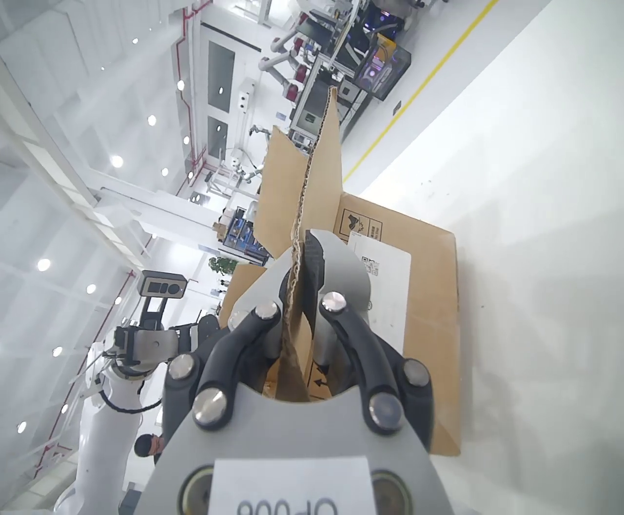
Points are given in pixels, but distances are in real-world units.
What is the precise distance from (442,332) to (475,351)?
0.076 meters

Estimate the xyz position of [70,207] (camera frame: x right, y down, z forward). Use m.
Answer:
(-3.925, -0.759, 3.837)

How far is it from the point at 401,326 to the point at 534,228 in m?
0.178

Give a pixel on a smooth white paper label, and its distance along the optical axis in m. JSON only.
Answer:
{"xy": [385, 283], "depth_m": 0.205}

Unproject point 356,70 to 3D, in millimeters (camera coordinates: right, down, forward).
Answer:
(620, -2006, 2467)

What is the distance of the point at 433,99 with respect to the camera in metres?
1.644

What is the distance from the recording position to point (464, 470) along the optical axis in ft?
0.662

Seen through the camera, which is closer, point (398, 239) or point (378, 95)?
point (398, 239)

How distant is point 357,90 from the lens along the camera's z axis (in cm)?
296.0

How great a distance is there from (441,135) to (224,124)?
7.102 metres

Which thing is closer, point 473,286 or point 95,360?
point 473,286

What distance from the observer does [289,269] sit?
10.9 cm

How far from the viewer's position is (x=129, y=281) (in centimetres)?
600.5

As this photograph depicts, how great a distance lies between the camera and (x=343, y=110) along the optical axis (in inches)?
127.71

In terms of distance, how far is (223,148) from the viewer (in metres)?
6.627

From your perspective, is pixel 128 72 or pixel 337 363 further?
pixel 128 72

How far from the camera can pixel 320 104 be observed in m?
3.436

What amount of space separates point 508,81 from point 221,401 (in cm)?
48.4
